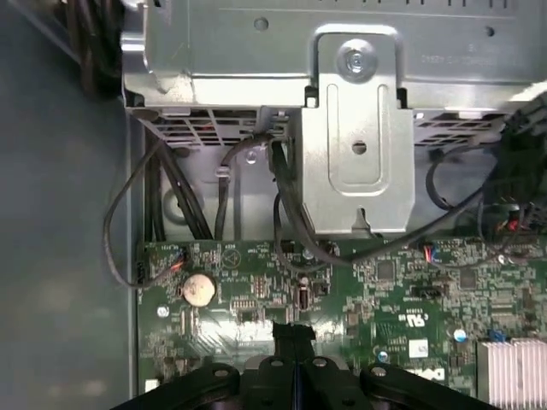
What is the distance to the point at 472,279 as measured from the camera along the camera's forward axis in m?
0.23

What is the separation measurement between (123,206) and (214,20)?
0.12m

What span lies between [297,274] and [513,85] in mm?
154

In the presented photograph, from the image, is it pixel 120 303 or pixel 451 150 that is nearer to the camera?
pixel 120 303

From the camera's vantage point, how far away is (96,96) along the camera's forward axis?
160 millimetres

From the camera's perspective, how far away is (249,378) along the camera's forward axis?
0.10 m

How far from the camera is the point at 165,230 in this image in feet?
0.78

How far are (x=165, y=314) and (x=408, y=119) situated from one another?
0.18 meters

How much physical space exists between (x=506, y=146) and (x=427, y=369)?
153mm

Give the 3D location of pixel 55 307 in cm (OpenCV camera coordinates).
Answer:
(-8.5, 3.8, 13.1)

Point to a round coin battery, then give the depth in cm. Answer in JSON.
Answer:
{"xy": [198, 288], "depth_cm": 21.4}

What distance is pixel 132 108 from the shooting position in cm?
14.4

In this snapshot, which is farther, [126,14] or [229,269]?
[229,269]

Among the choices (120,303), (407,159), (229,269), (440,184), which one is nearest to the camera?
(407,159)

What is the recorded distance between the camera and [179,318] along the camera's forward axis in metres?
0.22

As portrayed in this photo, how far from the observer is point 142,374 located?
0.22 meters

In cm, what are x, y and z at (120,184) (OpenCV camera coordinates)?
(-8.9, -1.5, 19.7)

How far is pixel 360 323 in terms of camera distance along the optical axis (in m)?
0.23
